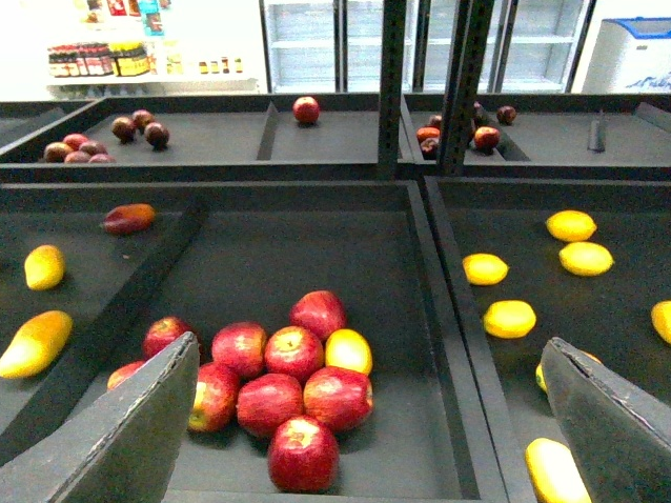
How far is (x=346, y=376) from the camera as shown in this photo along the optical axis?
0.511m

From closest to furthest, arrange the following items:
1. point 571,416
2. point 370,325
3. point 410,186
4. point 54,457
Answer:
point 54,457, point 571,416, point 370,325, point 410,186

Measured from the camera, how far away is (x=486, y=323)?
65.2 centimetres

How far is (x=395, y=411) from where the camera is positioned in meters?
0.538

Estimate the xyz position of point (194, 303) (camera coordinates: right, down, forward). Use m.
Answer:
(-0.249, 0.092, 0.737)

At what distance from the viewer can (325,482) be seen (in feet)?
1.421

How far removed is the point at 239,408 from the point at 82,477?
468mm

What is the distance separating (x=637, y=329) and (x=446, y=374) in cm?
35.4

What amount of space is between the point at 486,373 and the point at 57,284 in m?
0.752

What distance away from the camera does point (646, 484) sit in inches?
2.78

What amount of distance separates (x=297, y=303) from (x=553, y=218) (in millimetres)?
590

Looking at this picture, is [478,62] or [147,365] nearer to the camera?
[147,365]

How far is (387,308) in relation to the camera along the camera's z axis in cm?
70.8

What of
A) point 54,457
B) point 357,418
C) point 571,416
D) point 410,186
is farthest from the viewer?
point 410,186

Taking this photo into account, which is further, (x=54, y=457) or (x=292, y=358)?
(x=292, y=358)

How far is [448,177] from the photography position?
3.224ft

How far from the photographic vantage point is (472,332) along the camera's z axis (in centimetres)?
57.4

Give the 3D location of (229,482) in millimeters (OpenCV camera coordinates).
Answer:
(-116, 253, 453)

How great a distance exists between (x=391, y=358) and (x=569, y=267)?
1.349ft

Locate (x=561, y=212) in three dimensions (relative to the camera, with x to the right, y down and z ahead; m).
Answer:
(0.483, -0.084, 0.892)

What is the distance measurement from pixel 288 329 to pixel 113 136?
122.1 centimetres

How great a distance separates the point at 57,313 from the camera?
0.642 meters

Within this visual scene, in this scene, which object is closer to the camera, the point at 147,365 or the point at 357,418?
the point at 147,365
